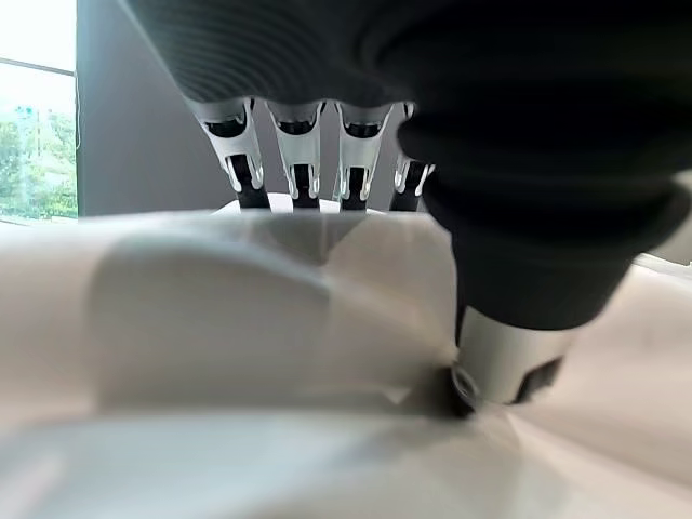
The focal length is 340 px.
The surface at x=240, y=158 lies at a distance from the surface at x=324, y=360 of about 10 cm.
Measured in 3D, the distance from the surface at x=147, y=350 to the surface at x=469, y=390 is 12 cm.
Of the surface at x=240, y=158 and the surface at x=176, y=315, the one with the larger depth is the surface at x=240, y=158.
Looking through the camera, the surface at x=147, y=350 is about 13 cm away.
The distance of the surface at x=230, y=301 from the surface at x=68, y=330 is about 6 cm.
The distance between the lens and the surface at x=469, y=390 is 12 cm.
